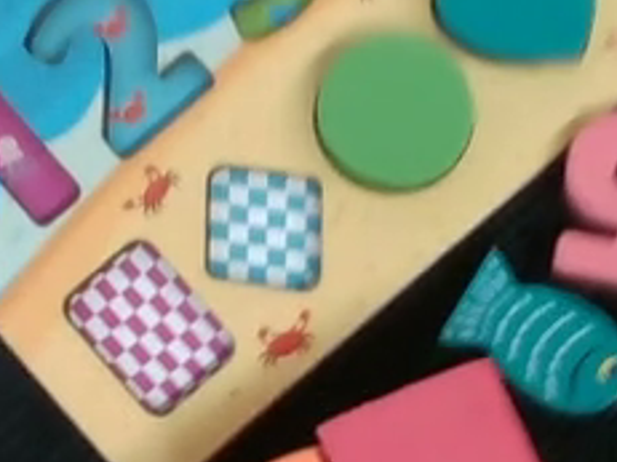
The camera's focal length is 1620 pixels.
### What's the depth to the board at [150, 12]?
~0.370 metres

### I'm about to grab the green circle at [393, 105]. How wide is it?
~0.035 metres

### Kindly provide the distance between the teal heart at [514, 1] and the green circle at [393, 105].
~0.034 metres

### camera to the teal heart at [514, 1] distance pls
~0.353 metres

